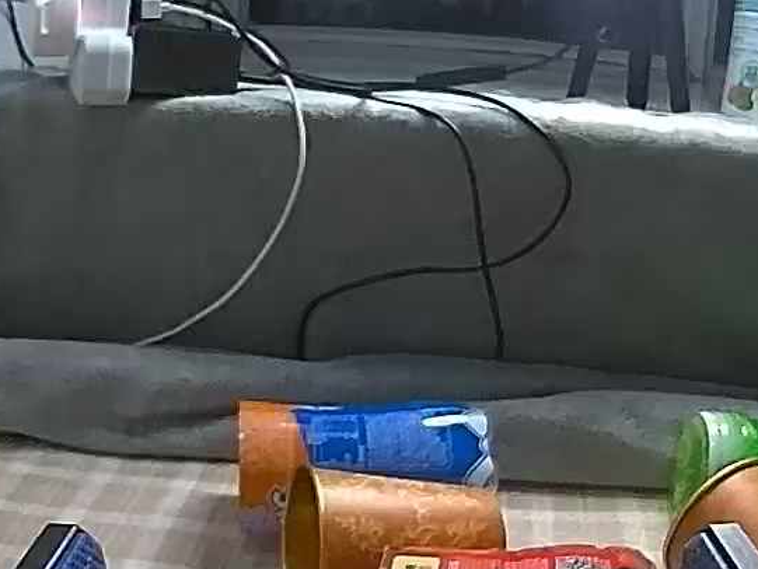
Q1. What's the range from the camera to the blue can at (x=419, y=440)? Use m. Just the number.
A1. 0.40

